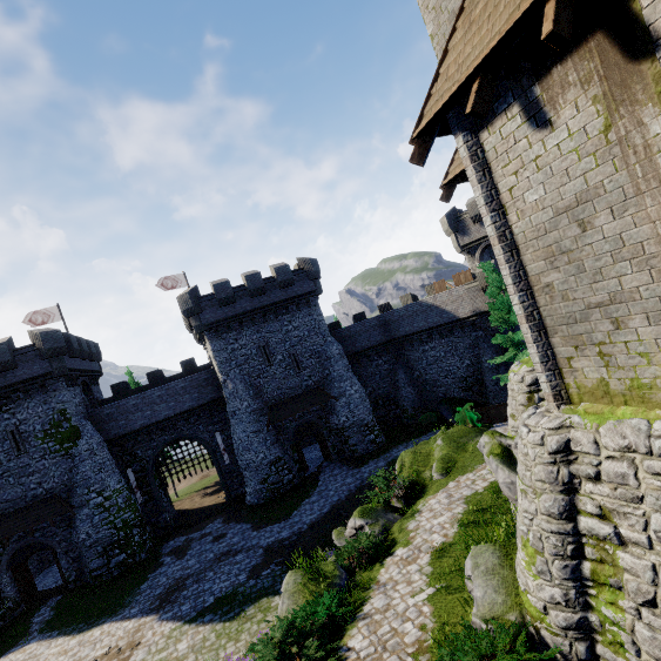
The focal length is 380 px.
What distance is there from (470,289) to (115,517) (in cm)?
3082

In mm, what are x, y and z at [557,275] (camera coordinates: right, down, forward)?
(3687, -888, 6086)

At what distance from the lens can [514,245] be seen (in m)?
6.60

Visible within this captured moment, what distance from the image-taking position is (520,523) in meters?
7.14

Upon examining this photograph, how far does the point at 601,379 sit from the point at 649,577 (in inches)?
113

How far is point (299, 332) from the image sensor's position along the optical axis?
32075mm

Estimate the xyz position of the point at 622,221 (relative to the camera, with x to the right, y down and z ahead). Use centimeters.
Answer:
(390, -145, 500)

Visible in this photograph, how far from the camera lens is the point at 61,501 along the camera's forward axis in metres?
24.8

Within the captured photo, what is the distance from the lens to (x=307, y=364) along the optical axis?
31.9 metres

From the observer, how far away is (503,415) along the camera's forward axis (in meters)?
26.5

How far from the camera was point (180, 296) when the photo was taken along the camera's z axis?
2900 cm

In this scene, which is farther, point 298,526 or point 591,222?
point 298,526

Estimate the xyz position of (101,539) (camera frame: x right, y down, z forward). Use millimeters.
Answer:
(-15385, 14085, 25125)

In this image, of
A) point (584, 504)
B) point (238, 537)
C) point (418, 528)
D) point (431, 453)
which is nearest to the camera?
point (584, 504)

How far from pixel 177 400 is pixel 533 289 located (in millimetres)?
29958

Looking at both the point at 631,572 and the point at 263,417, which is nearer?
the point at 631,572

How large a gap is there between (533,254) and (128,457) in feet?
107

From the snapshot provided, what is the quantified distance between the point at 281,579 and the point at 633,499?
1659 centimetres

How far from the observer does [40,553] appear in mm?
30920

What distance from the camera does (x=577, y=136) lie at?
17.0 feet

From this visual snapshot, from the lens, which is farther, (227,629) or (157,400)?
(157,400)

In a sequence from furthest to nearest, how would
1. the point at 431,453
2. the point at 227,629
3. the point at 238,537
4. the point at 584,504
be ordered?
the point at 238,537 > the point at 431,453 > the point at 227,629 > the point at 584,504

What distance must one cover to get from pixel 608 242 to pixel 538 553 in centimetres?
548
